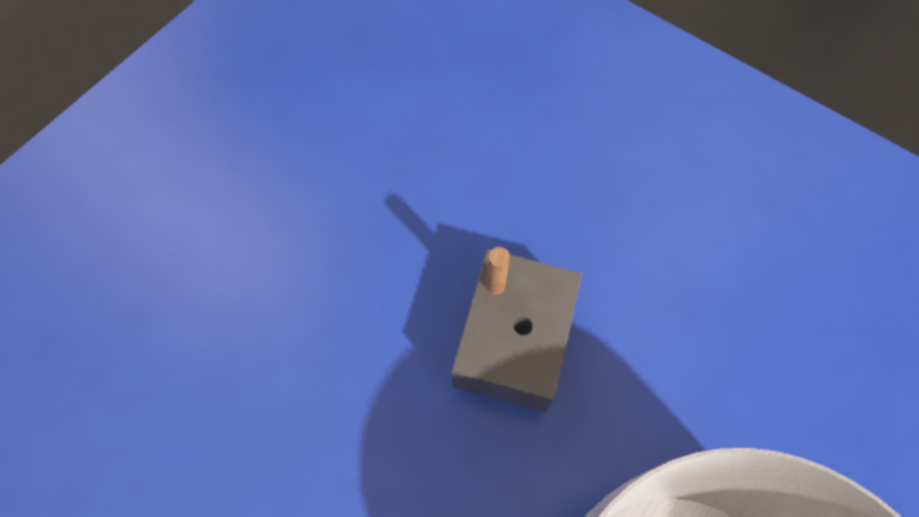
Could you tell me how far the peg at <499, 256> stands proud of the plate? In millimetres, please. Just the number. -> 44
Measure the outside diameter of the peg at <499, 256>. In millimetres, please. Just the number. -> 11
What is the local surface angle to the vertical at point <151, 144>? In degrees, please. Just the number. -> 90
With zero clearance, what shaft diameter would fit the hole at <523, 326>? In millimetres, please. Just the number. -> 11
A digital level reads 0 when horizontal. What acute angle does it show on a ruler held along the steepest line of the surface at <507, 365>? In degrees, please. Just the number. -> 0
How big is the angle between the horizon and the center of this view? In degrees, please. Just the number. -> 67
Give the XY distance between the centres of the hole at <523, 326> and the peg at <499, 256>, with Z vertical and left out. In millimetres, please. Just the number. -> 30
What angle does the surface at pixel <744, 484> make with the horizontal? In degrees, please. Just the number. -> 83
